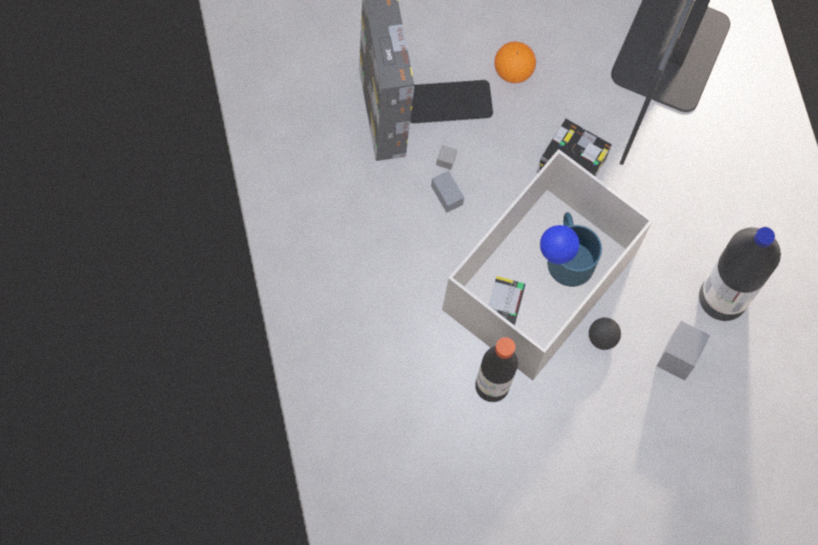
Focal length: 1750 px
the depth at the ball seen at <604, 333>? Answer in a sentence.

In this image, the depth of the ball seen at <604, 333> is roughly 9.8 feet.

What's the camera depth reading for the spot at <779, 20>? Answer in a sentence.

In camera coordinates, the spot at <779, 20> has a depth of 13.1 feet.

Give me the depth of the bottle seen at <740, 272>. Answer in a sentence.

The bottle seen at <740, 272> sits 9.3 feet from the camera.

